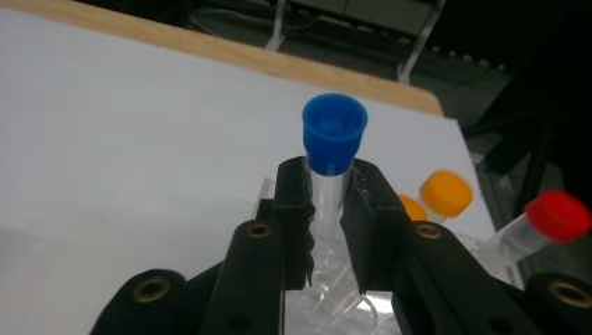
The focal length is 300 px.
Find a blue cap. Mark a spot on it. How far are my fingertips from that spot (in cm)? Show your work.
Where the fingertips would meet: at (319, 184), depth ~ 11.2 cm
Blue cap: at (334, 113), depth ~ 6.6 cm
Forward = object depth - fingertip depth = 6.6 - 11.2 = -4.6 cm
Right of the fingertips ~ 0.0 cm
Down from the fingertips ~ -1.8 cm
Total distance = sqrt(forward**2 + right**2 + down**2) = sqrt((-4.6)**2 + 0.0**2 + (-1.8)**2) = 4.9 cm
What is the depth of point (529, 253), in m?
0.15
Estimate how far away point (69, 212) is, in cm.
22.2
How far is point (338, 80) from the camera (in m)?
0.45
